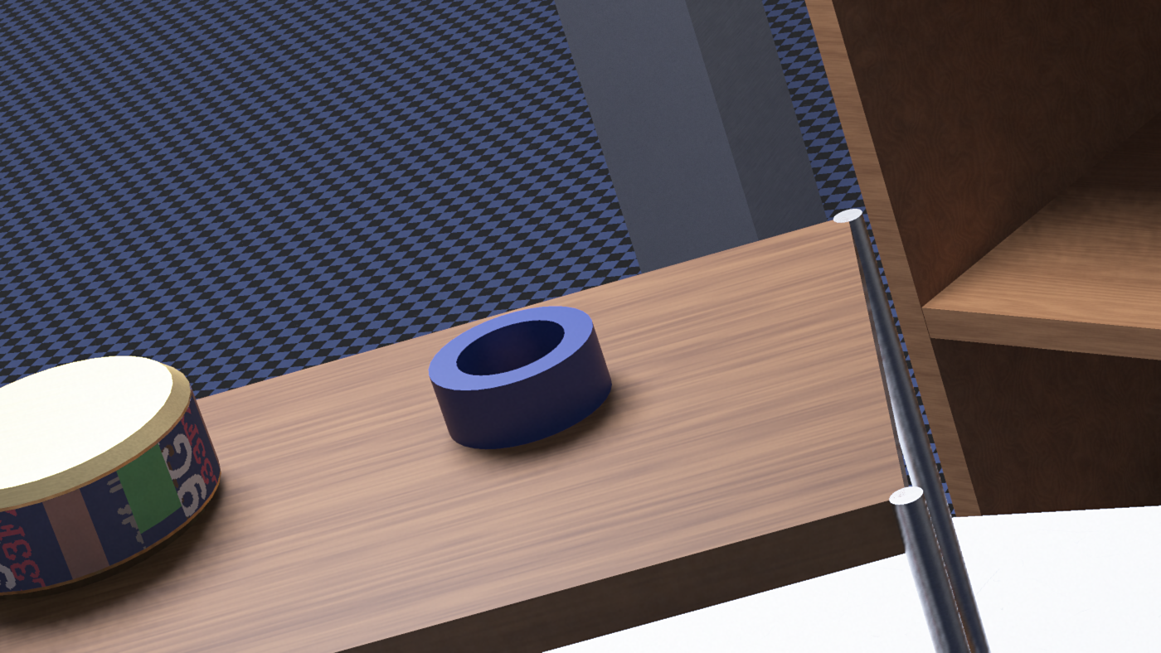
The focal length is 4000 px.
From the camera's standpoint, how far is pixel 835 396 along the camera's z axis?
1.08 meters

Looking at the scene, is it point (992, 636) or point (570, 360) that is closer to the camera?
point (570, 360)

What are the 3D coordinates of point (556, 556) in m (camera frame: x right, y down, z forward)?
(-0.006, 0.060, 1.045)

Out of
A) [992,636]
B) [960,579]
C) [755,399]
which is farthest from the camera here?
[992,636]

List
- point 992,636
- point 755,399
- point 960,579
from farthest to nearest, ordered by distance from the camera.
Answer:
point 992,636
point 960,579
point 755,399

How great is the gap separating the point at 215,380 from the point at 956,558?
123.23 inches

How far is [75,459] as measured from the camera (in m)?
1.10

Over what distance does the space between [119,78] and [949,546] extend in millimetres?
4208

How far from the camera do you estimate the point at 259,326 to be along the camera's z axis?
4.42 m

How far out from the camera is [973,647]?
4.081ft

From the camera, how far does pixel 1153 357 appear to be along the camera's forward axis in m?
1.89

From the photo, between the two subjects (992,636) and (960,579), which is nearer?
(960,579)

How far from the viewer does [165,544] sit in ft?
3.67

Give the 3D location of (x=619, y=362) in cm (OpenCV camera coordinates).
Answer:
(1.1, 1.0, 114.3)

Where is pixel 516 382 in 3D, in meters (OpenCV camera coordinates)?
(-0.018, 0.015, 1.104)

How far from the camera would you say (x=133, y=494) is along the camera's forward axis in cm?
110.7

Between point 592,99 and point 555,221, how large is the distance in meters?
0.67

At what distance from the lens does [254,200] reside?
15.697ft

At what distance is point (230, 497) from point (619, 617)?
0.16m

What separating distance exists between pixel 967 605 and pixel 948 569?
0.046 ft

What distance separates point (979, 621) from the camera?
1.24 meters

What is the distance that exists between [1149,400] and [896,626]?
68.7cm

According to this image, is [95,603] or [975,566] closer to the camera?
[95,603]
